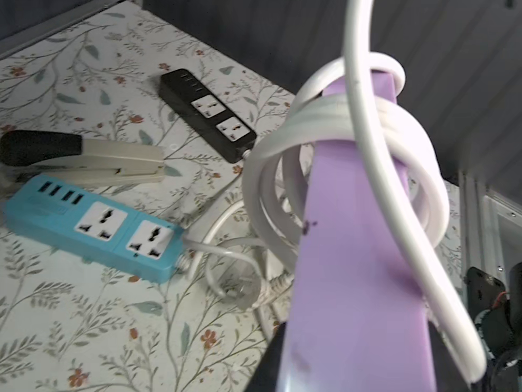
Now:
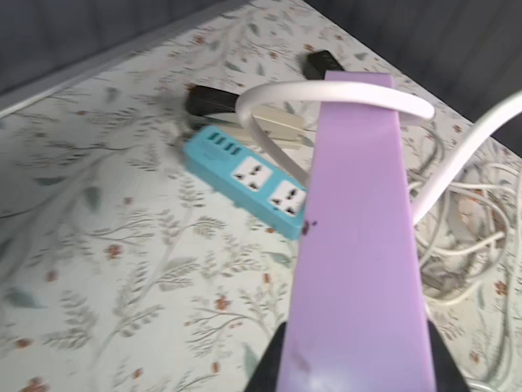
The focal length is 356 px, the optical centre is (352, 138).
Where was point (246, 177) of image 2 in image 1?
[93, 227]
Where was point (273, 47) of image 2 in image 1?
[120, 71]
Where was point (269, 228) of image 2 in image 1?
[132, 277]
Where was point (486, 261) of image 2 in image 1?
hidden
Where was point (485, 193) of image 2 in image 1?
hidden
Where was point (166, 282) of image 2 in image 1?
out of view
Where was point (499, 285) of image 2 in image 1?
hidden
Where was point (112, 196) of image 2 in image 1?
out of view
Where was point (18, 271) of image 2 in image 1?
out of view
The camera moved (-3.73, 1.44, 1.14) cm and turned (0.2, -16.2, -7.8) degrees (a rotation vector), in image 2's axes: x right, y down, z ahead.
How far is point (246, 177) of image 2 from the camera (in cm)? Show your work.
Match in image 1: (93, 227)
Lens distortion: small, but non-square pixels can throw off triangulation
Depth ≈ 39.7 cm
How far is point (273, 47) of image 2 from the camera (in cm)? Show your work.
Match in image 1: (120, 71)
Lens distortion: small, but non-square pixels can throw off triangulation
Depth ≈ 58.6 cm
